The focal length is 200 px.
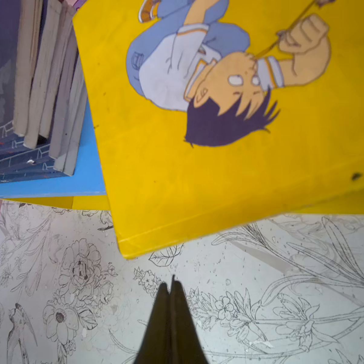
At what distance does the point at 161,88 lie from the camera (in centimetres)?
9.6

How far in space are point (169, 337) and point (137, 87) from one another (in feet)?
0.327

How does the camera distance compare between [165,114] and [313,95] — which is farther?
[165,114]

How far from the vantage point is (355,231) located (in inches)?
8.10

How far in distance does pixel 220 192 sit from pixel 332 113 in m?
0.043

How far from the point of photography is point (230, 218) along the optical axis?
79 mm

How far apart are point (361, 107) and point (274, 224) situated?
188 mm

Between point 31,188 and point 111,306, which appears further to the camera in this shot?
point 111,306

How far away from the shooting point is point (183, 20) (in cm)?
9.5

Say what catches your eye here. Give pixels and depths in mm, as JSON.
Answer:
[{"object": "cover", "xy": [230, 163], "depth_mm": 80}]

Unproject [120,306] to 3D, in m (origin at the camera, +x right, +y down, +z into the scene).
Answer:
(-0.091, 0.171, 0.299)

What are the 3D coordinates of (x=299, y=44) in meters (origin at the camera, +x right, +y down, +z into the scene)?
(0.042, -0.046, 0.075)

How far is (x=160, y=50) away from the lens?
9.9 cm

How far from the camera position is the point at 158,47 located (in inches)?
3.91

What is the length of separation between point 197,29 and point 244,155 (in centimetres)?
5.9

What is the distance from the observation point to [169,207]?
0.088 metres

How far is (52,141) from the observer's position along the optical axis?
163mm

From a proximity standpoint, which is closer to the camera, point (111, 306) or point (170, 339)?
point (170, 339)
